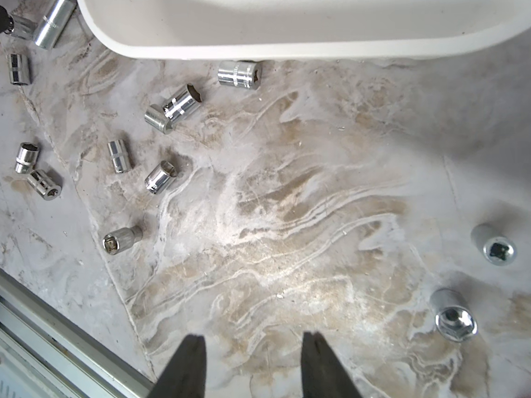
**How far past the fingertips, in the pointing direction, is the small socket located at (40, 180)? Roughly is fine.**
around 0.19 meters

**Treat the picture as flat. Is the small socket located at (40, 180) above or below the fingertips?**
above

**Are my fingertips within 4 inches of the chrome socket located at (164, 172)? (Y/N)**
N

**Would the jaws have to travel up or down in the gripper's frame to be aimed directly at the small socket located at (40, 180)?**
down

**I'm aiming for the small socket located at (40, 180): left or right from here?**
left

